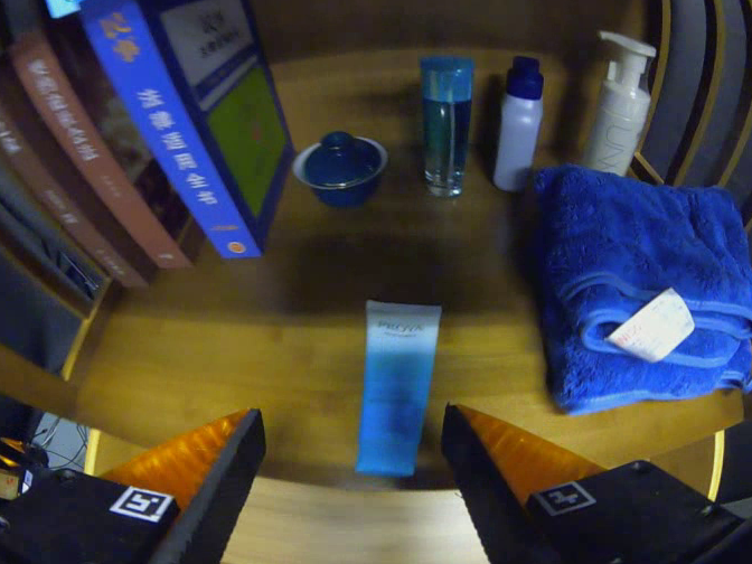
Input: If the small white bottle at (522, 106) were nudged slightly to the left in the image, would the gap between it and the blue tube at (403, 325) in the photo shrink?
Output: Yes.
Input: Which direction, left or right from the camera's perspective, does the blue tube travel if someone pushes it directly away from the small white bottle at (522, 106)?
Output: Left.
